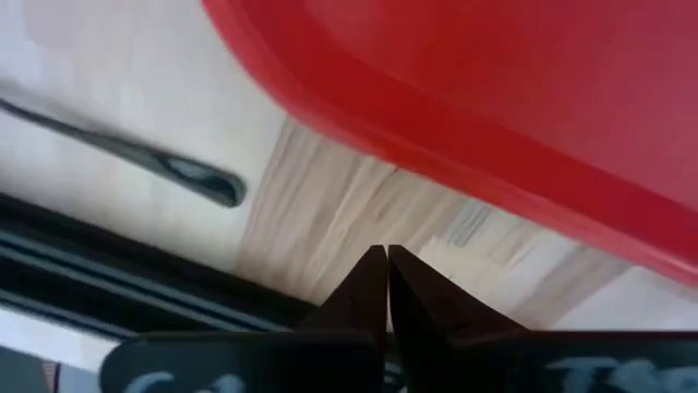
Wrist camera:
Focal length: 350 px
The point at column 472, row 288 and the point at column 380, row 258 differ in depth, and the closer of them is the point at column 380, row 258.
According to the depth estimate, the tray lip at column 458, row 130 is 5 inches from the camera.
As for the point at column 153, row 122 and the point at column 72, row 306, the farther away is the point at column 72, row 306.
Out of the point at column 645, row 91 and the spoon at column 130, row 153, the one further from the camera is the spoon at column 130, row 153.
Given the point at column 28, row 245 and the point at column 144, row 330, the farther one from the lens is the point at column 144, row 330.
